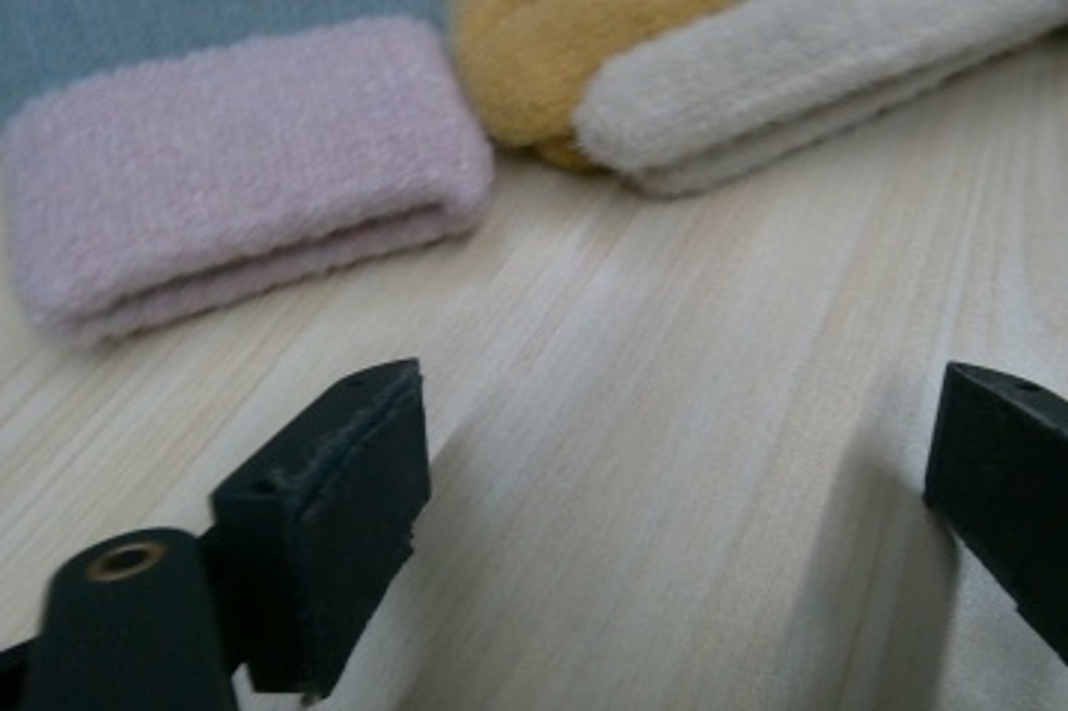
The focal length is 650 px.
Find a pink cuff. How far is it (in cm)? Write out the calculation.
Location: (230, 171)
Edge pixels: (9, 237), (458, 99)
Size in the image = √((458 − 9)² + (237 − 99)²) = 470 px
True size ≈ 7.7 cm
Distance = focal length × true size / size in the image = 650 × 7.7 / 470 = 10.6 cm
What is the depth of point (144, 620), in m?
0.050
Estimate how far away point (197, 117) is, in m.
0.116
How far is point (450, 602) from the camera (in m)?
0.096
